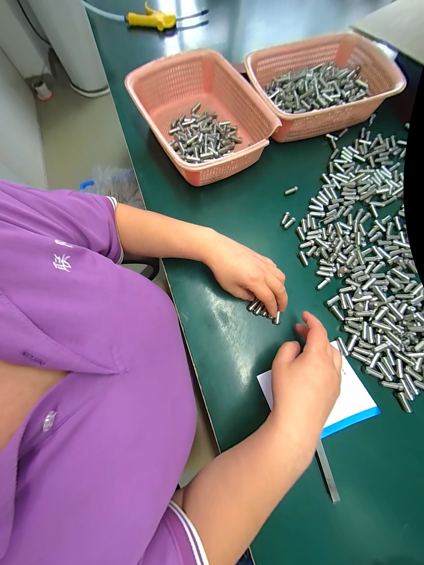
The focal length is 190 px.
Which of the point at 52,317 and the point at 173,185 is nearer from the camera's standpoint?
the point at 52,317

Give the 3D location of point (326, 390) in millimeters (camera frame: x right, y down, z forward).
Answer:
(121, 115, 202)

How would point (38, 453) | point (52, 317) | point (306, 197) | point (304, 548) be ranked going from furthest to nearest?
point (306, 197) > point (304, 548) > point (52, 317) > point (38, 453)

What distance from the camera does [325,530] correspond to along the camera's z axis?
25.0 centimetres

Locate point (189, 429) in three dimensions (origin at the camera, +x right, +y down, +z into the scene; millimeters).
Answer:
(-28, 183, 238)

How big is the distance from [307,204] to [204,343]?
1.081 feet

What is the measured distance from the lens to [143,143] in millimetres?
432

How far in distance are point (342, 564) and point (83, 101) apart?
2.873 meters

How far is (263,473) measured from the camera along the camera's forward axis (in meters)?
0.194

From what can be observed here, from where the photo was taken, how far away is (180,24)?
1.874ft

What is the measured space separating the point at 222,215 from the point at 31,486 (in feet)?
1.246

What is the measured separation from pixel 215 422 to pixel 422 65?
817 millimetres

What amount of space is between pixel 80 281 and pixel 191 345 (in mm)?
180

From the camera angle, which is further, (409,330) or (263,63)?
(263,63)

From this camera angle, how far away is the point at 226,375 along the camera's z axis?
0.291m

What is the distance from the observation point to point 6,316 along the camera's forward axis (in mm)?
133

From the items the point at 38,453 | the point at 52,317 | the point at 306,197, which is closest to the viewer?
the point at 38,453

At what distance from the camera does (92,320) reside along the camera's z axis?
0.187m

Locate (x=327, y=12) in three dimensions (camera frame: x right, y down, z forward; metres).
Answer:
(0.435, -1.016, 0.715)

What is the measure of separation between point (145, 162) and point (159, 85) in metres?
0.170

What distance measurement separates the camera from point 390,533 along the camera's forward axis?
24.4 centimetres

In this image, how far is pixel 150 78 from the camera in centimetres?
39.7

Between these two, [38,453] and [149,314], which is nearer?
[38,453]
